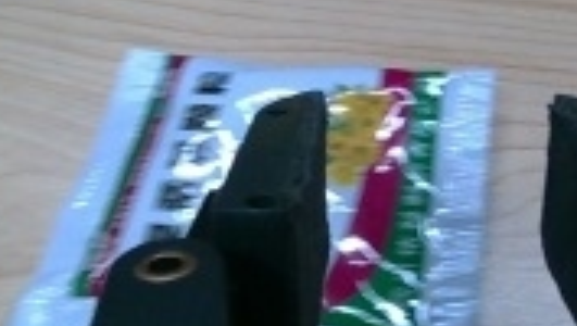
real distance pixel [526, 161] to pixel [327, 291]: 52 millimeters
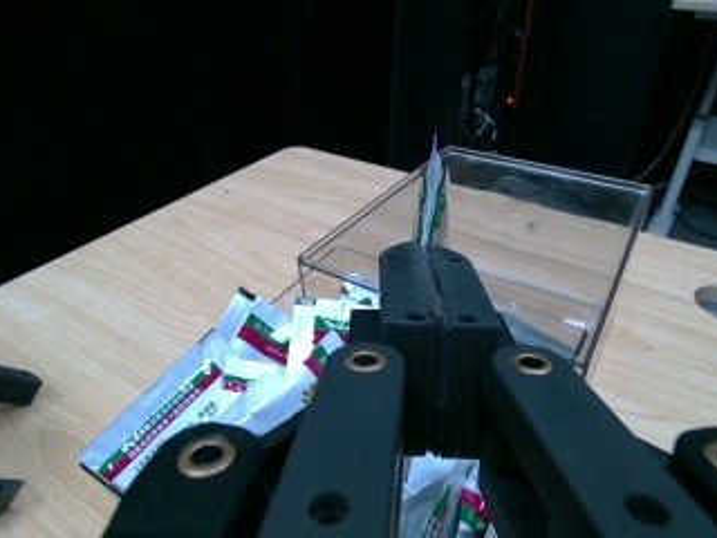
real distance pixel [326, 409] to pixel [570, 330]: 186 millimeters
